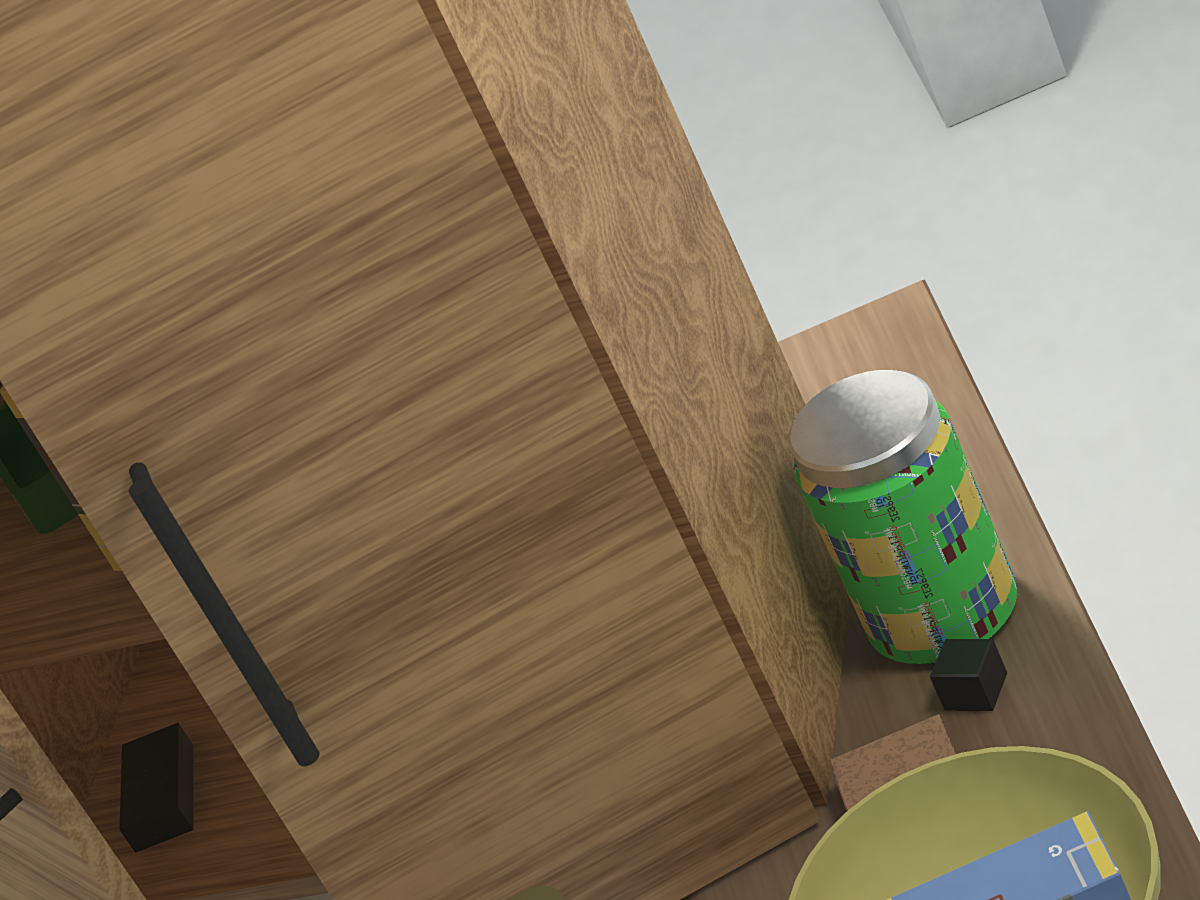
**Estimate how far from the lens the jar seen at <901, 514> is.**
1.50 m

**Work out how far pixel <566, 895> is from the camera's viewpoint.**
1.48 m

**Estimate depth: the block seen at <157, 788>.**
1.69 m

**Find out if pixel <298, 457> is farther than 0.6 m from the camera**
yes

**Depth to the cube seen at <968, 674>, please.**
1.52 m

